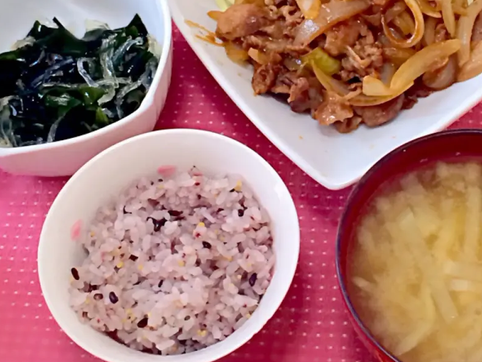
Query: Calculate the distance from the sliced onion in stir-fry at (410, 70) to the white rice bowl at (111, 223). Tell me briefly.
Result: Around 15.6cm, point to point.
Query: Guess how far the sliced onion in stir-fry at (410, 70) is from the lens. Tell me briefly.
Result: 50.9cm from the camera.
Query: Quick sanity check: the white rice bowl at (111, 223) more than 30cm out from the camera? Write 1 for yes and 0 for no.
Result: 1
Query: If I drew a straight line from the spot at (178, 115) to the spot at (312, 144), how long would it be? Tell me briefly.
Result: Roughly 7.4cm.
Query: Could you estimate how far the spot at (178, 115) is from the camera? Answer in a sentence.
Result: It's 53.7cm away.
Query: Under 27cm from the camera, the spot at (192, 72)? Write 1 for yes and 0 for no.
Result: 0
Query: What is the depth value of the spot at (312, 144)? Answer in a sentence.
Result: It's 50.6cm away.
